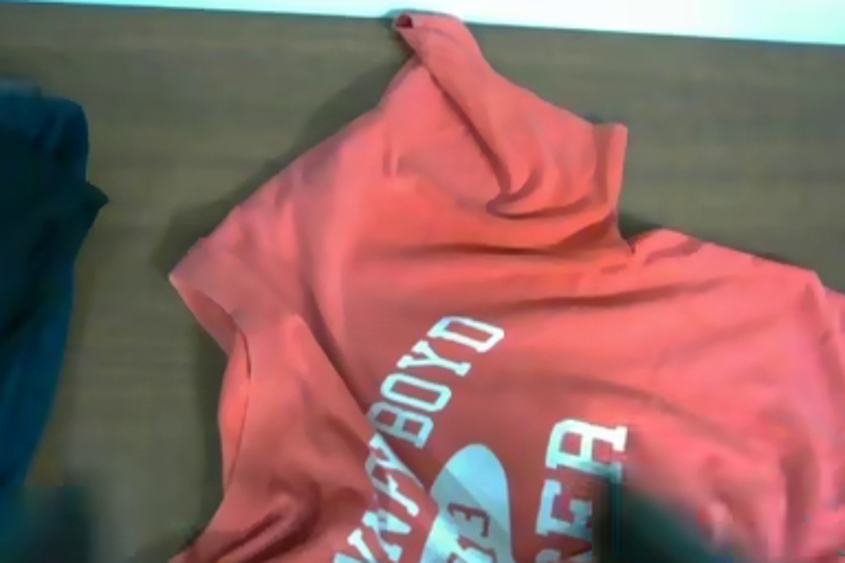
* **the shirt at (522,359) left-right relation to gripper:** Right.
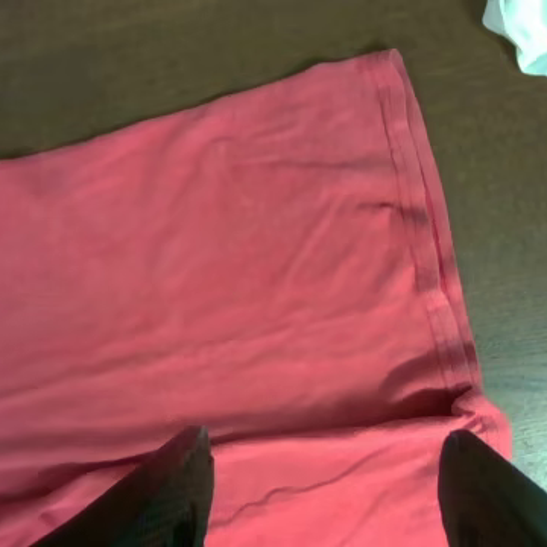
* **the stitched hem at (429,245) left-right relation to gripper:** Right.
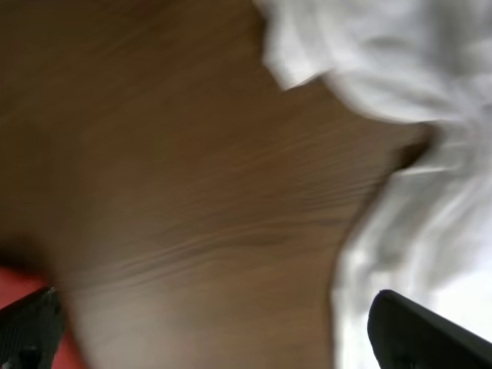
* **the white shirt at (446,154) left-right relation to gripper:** Right.
